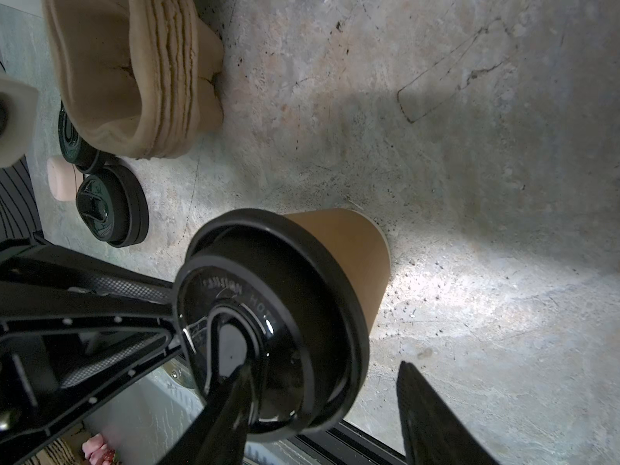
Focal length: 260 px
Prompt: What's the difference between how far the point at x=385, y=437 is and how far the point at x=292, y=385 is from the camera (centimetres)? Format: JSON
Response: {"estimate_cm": 11.5}

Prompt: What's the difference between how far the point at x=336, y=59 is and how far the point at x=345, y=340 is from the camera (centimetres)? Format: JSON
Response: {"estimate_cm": 7.1}

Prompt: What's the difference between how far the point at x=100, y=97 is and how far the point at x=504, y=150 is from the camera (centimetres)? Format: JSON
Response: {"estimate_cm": 7.4}

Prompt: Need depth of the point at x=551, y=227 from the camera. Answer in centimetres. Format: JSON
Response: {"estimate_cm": 12.1}

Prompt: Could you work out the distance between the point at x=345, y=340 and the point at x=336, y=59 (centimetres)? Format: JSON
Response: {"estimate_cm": 15.0}

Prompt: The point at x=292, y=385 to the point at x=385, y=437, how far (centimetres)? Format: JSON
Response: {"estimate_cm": 16.7}

